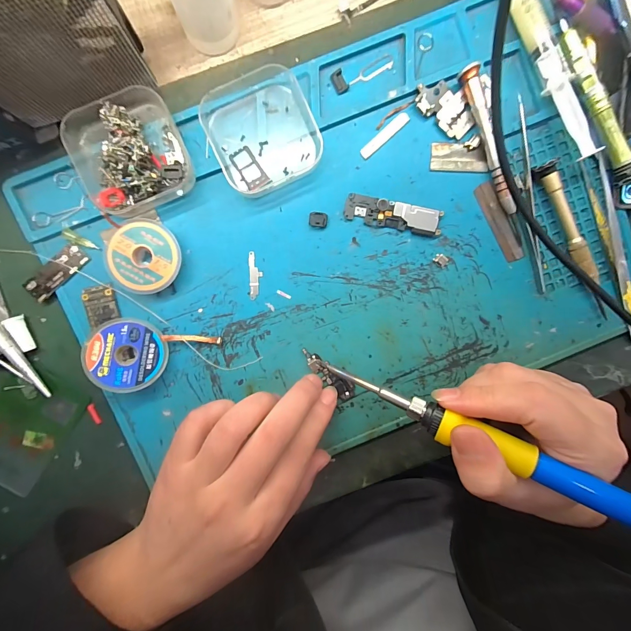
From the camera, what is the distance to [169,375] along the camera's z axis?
0.705ft

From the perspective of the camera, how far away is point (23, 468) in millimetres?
217

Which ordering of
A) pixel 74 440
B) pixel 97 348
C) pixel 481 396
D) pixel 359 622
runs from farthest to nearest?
pixel 359 622 → pixel 74 440 → pixel 97 348 → pixel 481 396

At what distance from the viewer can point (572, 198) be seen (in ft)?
0.717

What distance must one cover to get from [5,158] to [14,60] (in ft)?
0.237

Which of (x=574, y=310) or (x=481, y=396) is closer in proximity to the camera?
(x=481, y=396)

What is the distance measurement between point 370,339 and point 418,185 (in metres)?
0.110

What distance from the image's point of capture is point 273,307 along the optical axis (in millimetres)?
216

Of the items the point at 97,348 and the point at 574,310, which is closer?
the point at 97,348

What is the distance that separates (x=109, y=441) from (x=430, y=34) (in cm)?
34.4

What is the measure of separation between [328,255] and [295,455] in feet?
0.422

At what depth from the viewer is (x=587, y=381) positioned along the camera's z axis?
0.765 ft

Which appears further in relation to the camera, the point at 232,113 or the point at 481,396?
the point at 232,113

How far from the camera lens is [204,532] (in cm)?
17.1

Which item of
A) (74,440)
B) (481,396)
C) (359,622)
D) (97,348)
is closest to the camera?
(481,396)

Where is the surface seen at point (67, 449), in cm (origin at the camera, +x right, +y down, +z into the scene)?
(-17.2, 9.3, 21.8)

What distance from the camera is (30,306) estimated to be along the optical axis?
210 millimetres

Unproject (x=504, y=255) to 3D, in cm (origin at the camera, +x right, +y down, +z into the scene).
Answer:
(13.2, -4.2, 22.0)

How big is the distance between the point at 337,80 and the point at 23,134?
193mm

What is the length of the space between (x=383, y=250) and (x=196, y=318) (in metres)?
0.136

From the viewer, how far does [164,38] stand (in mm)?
203

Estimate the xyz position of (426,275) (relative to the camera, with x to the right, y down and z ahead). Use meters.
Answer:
(0.077, -0.028, 0.219)

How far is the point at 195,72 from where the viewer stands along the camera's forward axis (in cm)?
20.5
